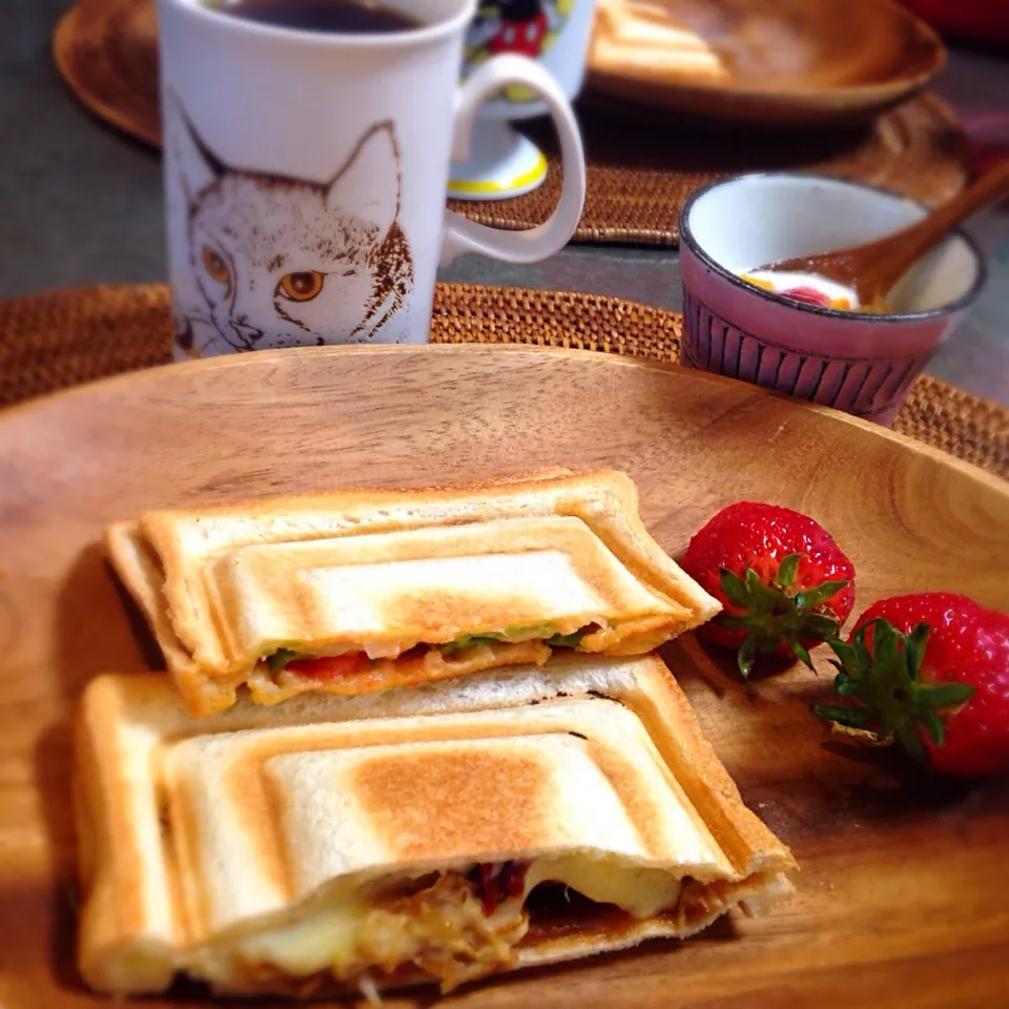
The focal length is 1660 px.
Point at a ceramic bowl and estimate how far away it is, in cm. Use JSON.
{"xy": [810, 331], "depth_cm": 39.1}
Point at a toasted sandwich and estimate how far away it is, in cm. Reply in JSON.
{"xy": [405, 828], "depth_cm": 29.4}
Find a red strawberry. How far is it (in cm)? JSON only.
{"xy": [770, 581], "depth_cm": 35.1}
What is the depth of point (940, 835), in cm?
32.3
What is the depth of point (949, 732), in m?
0.325
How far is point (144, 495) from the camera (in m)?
0.355
